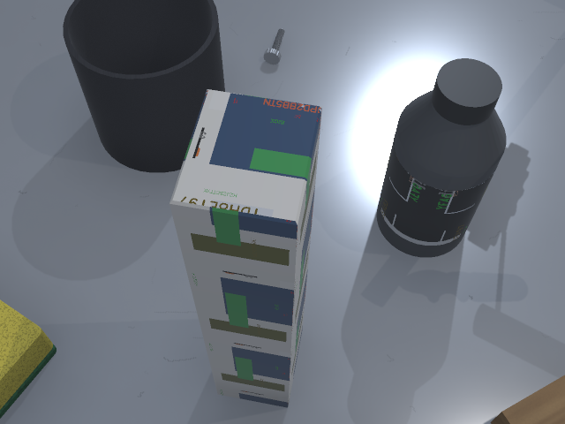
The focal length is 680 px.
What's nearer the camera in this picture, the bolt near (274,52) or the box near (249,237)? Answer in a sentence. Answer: Of the bolt near (274,52) and the box near (249,237), the lower depth value goes to the box.
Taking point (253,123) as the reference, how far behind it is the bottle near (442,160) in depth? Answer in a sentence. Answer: The depth gap between point (253,123) and the farther bottle near (442,160) is 11.7 cm.
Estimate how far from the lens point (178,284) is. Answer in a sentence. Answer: The estimated depth of point (178,284) from the camera is 39.3 cm.
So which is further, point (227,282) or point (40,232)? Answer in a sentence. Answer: In this photo, of point (227,282) and point (40,232), the more distant one is point (40,232).
